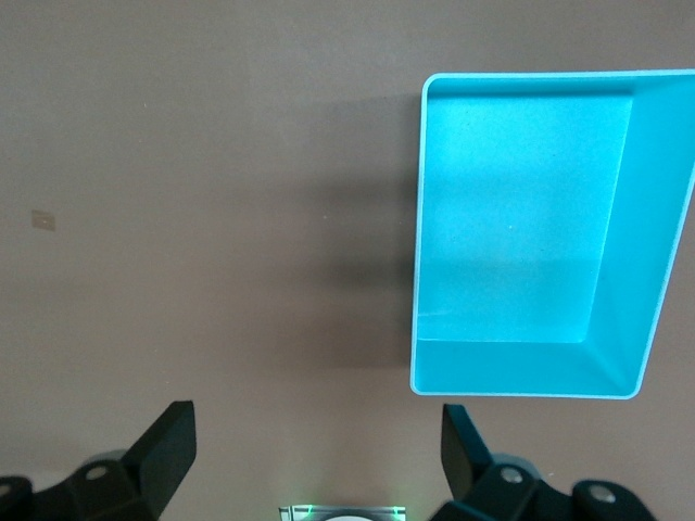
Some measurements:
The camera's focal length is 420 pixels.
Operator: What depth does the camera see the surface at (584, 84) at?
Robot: It's roughly 40.7 centimetres from the lens.
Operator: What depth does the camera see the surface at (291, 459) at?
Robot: It's roughly 62.3 centimetres from the lens.
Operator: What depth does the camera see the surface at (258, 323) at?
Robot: It's roughly 54.9 centimetres from the lens.
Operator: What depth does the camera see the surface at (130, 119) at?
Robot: It's roughly 47.2 centimetres from the lens.
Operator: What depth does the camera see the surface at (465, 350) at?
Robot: It's roughly 52.4 centimetres from the lens.
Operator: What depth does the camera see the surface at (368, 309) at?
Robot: It's roughly 53.5 centimetres from the lens.
